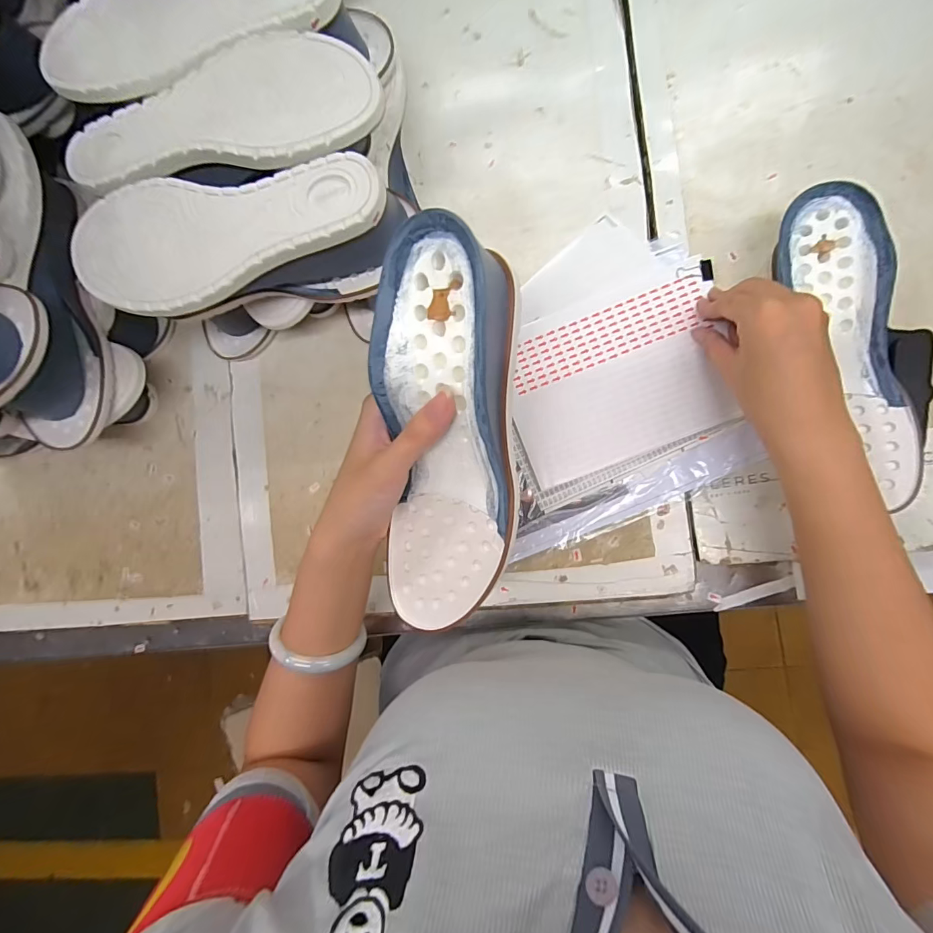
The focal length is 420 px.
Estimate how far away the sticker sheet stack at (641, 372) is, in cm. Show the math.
Opposite edges: (516, 464), (727, 391)
Actual size ~ 20.3 cm
Size in the image = sqrt((727 - 516)**2 + (464 - 391)**2) = 223 px
Distance = focal length * actual size / size in the image = 420 * 20.3 / 223 = 38.2 cm
